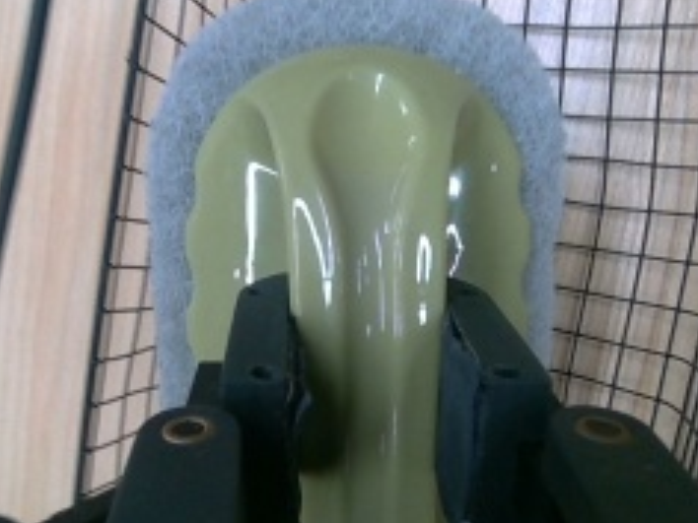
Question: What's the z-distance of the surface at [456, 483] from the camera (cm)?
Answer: It's about 8.3 cm away.

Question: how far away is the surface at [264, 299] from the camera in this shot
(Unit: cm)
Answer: Estimated at 9.5 cm.

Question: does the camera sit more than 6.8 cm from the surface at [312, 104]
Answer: yep

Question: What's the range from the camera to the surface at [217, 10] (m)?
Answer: Maybe 0.242 m.

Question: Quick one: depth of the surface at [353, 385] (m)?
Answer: 0.090 m or so.

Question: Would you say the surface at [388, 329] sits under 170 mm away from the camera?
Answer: yep

